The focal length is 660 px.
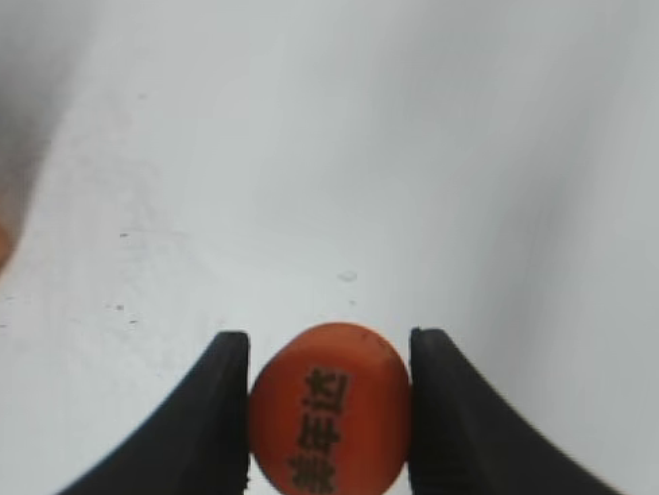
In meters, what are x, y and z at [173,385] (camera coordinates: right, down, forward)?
(-0.077, 0.068, 0.330)

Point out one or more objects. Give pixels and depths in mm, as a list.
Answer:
- cap (329,414): 109 mm

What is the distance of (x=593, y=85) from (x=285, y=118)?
0.15m

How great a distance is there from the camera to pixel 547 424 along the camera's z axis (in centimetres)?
32.7

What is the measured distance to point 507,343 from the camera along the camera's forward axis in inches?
12.83

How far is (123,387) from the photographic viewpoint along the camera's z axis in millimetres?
330

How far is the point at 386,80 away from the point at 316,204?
0.07 meters

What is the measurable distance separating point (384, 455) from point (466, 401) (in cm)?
2.5

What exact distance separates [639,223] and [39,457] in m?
0.32

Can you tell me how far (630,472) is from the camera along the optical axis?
1.072 ft

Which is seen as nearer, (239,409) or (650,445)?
(239,409)

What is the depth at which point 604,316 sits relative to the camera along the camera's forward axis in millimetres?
324

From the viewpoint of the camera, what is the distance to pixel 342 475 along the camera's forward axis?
4.30 inches

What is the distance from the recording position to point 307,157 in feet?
1.06

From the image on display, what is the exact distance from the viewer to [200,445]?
82mm

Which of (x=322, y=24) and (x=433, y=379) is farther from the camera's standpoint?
(x=322, y=24)

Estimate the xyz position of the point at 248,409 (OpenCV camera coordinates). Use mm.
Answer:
(-13, 27, 111)
